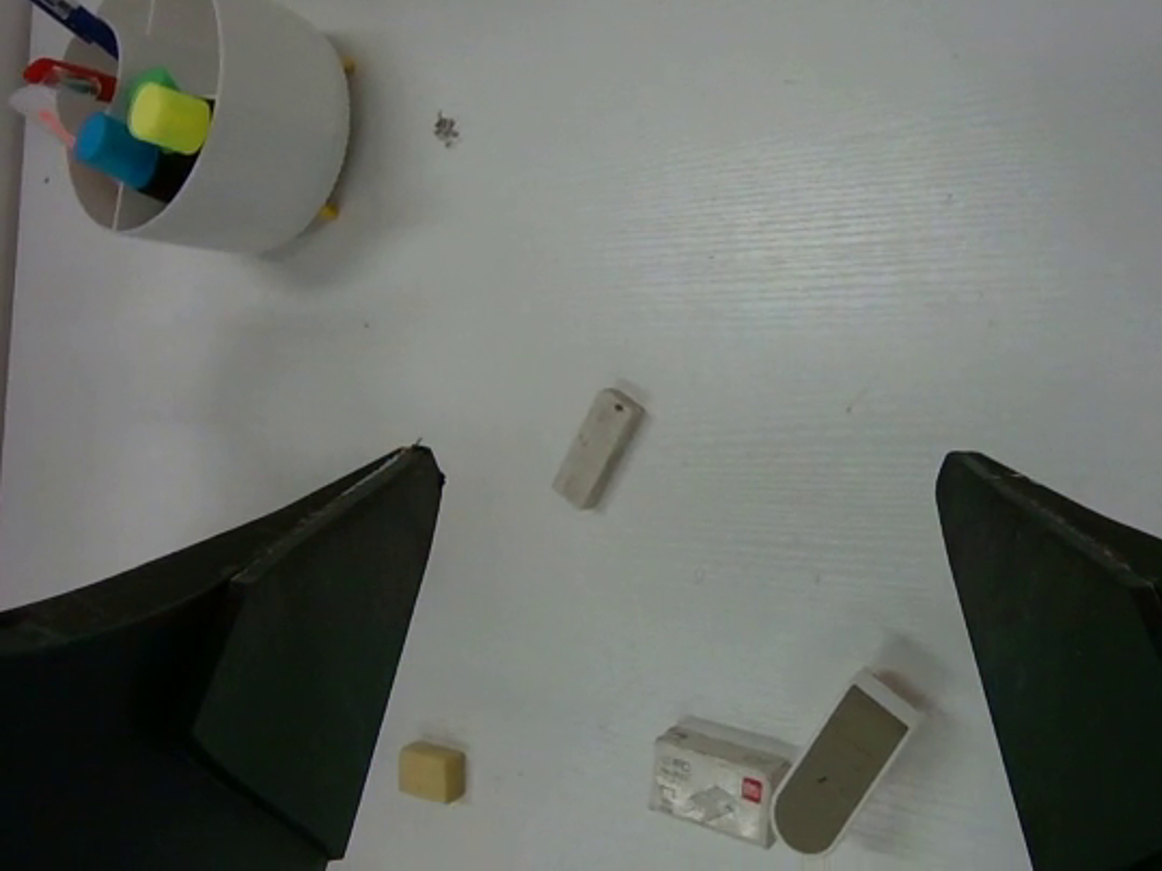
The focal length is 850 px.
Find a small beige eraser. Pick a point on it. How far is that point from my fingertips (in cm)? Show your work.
Where the fingertips would meet: at (682, 469), depth ≈ 14.9 cm
Small beige eraser: at (427, 768), depth ≈ 41.3 cm
Forward = object depth - fingertip depth = 41.3 - 14.9 = 26.4 cm
Right of the fingertips ≈ -12.5 cm
Down from the fingertips ≈ 18.5 cm
Distance = √(forward² + right² + down²) = √(26.4² + (-12.5)² + 18.5²) = 34.6 cm
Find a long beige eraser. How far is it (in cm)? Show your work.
Location: (596, 451)
Edges: (570, 502), (626, 395)
Apparent span = √((626 - 570)² + (502 - 395)²) = 121 px
Real span ≈ 5.6 cm
Distance = focal length × real span / apparent span = 850 × 5.6 / 121 = 39.3 cm
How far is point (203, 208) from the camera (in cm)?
42.7
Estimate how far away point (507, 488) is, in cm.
41.7
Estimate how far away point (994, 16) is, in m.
0.32
